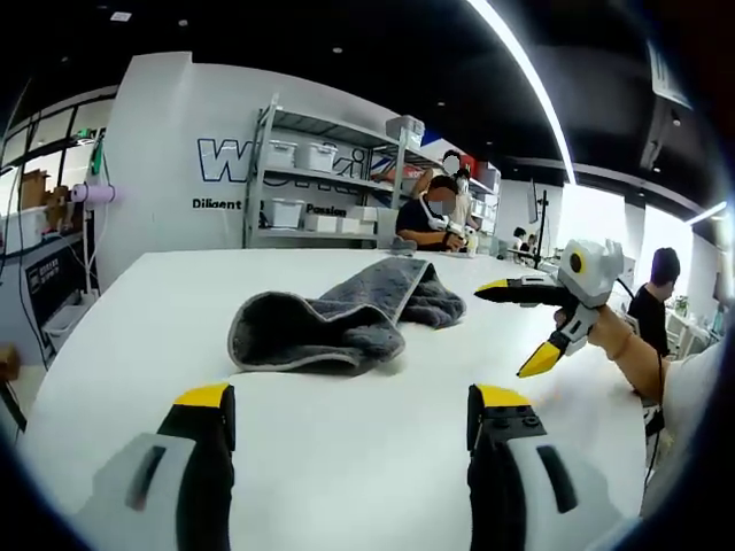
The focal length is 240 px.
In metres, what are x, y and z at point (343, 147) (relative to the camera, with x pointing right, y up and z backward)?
(-0.258, 1.869, -3.137)

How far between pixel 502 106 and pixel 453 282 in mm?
3795

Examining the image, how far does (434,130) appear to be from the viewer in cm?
407.9

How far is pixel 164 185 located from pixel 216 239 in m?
0.885

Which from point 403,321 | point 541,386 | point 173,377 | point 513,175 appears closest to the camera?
point 173,377

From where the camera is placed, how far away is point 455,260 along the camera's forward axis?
4.294 ft

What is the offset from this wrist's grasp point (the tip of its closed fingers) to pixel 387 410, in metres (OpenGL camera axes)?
(0.028, -0.078, -0.086)

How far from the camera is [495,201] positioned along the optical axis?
543.5 cm

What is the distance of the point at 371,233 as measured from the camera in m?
2.753

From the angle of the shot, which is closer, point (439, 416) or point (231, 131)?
point (439, 416)

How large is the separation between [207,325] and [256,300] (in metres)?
0.148

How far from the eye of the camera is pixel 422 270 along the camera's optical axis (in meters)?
0.481

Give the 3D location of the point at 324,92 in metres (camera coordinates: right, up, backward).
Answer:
(-0.507, 2.510, -2.563)

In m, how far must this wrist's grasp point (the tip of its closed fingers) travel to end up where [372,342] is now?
0.149

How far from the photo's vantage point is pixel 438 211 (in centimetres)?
164.7

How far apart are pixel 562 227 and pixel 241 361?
6965 mm

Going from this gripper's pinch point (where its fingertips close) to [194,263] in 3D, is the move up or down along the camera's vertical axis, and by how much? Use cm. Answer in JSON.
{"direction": "up", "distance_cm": 9.3}

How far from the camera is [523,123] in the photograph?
2915 mm

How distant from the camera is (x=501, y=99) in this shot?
2.435 m

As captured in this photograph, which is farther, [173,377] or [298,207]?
[298,207]

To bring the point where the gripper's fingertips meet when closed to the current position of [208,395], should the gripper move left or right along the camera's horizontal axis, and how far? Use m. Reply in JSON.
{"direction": "left", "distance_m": 0.066}

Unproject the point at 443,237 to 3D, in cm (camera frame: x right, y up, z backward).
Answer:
(54.0, 26.6, -152.3)

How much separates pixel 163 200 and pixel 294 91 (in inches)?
80.09

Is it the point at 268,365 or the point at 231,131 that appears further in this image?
the point at 231,131

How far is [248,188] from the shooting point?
241.1 cm

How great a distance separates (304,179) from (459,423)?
10.130ft

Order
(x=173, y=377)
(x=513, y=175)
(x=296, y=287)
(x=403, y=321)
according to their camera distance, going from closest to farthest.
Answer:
(x=173, y=377)
(x=403, y=321)
(x=296, y=287)
(x=513, y=175)
